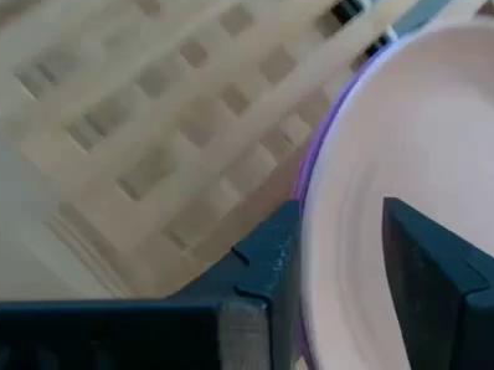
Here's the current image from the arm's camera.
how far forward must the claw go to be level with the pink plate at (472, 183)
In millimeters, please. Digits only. 74
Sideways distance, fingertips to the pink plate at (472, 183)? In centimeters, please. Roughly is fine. right by 7
